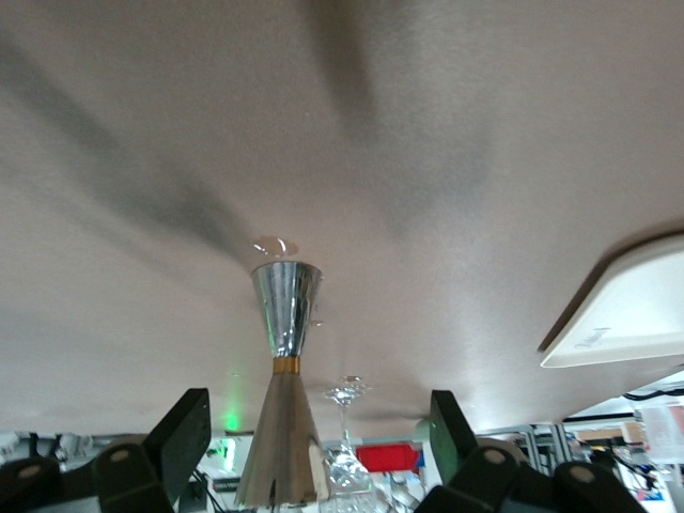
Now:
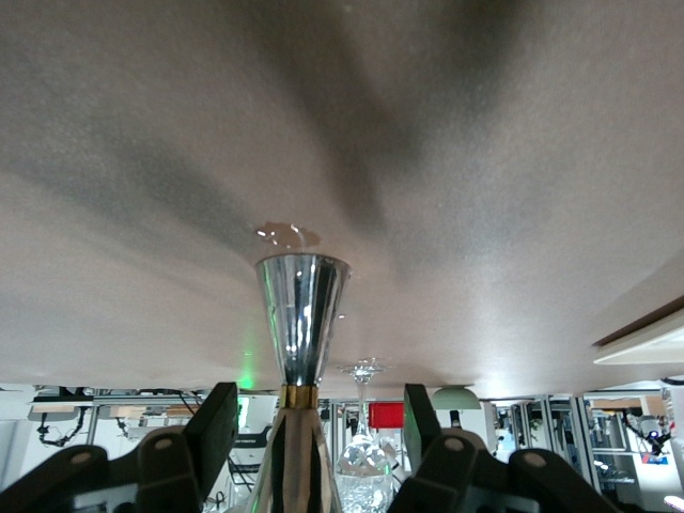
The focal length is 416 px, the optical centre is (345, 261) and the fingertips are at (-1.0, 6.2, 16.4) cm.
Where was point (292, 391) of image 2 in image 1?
[280, 362]
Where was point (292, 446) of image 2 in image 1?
[283, 416]
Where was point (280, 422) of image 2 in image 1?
[269, 391]
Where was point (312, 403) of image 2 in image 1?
[296, 370]
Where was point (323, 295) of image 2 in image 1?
[303, 290]
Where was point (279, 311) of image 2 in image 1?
[269, 305]
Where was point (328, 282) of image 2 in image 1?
[306, 281]
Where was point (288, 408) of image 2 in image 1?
[277, 375]
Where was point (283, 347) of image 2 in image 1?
[273, 330]
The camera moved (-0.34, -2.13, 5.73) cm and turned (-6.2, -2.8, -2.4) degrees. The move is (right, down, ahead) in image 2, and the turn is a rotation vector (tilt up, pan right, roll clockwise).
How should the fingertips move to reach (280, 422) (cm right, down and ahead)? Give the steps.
Match in image 1: (269, 391)
Lens distortion: small
With the camera's turn undone = (269, 391) rotated by (6.2, 2.8, 2.4) degrees = (287, 339)
Parallax in y = 339 − 422 = -83 px
Pixels from centre = 339 − 261 = 78 px
Depth = (focal length × move down − pixels from centre × move ahead) / parallax = (416 × (-2.13) − 78 × 5.73) / (-83) = (-886.08 − 446.94) / (-83) = -1333.02 / (-83) = 16.1 cm
Right of the camera = (x − centre x) × depth / focal length = (280 − 345) × 16.1 / 416 = -2.5 cm
Down from the camera = (y − centre y) × depth / focal length = (422 − 261) × 16.1 / 416 = 6.2 cm
From the fingertips = (right, down, depth) − fingertips = (-2.5, 6.2, 16.1) − (-1.0, 6.2, 16.4) = (-1.5, 0.0, -0.3) cm
Is that point where the fingertips would close? yes
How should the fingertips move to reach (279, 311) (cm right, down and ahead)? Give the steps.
Match in image 1: (269, 305)
Lens distortion: small
With the camera's turn undone = (269, 305) rotated by (6.2, 2.8, 2.4) degrees = (289, 257)
Parallax in y = 257 − 311 = -54 px
Pixels from centre = 257 − 261 = -4 px
Depth = (focal length × move down − pixels from centre × move ahead) / parallax = (416 × (-2.13) − (-4) × 5.73) / (-54) = (-886.08 − (-22.92)) / (-54) = -863.16 / (-54) = 16.0 cm
Right of the camera = (x − centre x) × depth / focal length = (279 − 345) × 16.0 / 416 = -2.5 cm
Down from the camera = (y − centre y) × depth / focal length = (311 − 261) × 16.0 / 416 = 1.9 cm
From the fingertips = (right, down, depth) − fingertips = (-2.5, 1.9, 16.0) − (-1.0, 6.2, 16.4) = (-1.5, -4.3, -0.4) cm
Is that point where the fingertips would close? no
